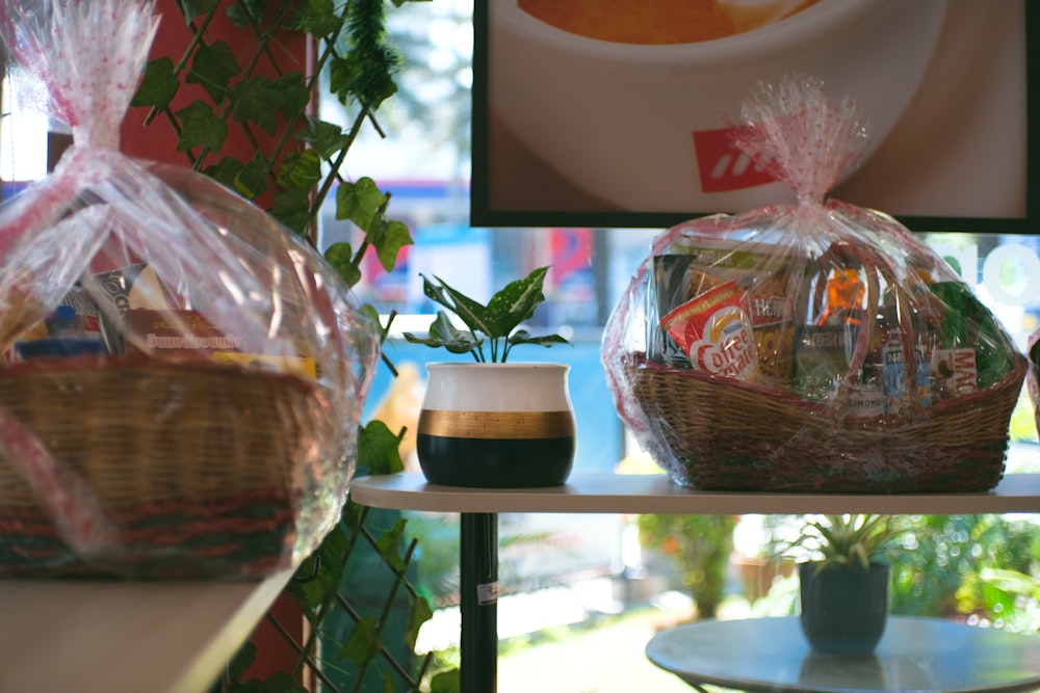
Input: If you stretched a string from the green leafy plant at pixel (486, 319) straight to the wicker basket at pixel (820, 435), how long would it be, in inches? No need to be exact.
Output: ~15 in
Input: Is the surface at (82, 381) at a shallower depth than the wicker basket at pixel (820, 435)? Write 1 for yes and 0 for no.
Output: 1
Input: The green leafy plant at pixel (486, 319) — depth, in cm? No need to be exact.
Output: ~178 cm
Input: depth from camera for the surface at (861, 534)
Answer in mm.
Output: ~1968 mm
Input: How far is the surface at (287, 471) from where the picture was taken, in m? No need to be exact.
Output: ~1.15 m
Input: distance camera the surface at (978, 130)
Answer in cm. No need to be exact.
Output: ~206 cm
